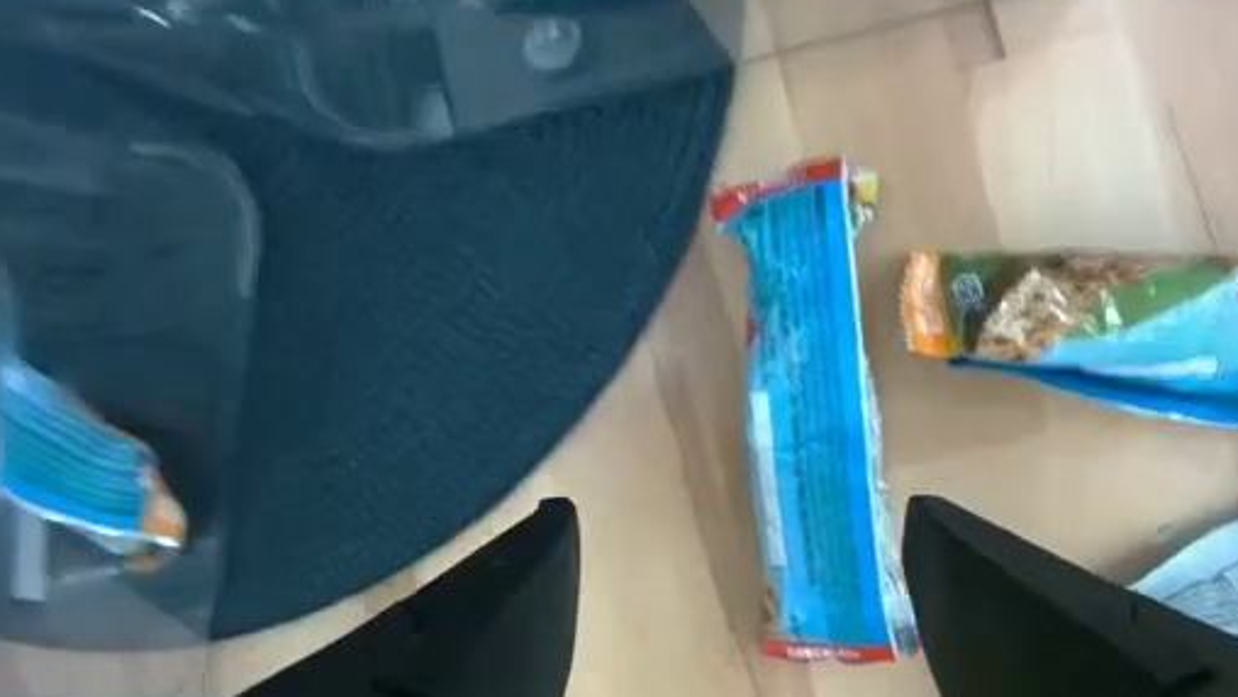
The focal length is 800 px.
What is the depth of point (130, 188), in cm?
22.6
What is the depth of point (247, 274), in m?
0.223
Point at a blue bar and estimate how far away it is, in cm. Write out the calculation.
Position in the image: (817, 447)
Edge pixels: (791, 169), (836, 659)
Size in the image = √((836 - 791)² + (659 - 169)²) = 492 px
Actual size ≈ 12.2 cm
Depth = focal length · actual size / size in the image = 800 · 12.2 / 492 = 19.8 cm
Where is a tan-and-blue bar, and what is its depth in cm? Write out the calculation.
Position in the image: (1178, 337)
Edge pixels: (1181, 421), (1187, 257)
Size in the image = √((1187 - 1181)² + (421 - 257)²) = 164 px
Actual size ≈ 4.0 cm
Depth = focal length · actual size / size in the image = 800 · 4.0 / 164 = 19.5 cm
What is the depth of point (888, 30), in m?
0.207
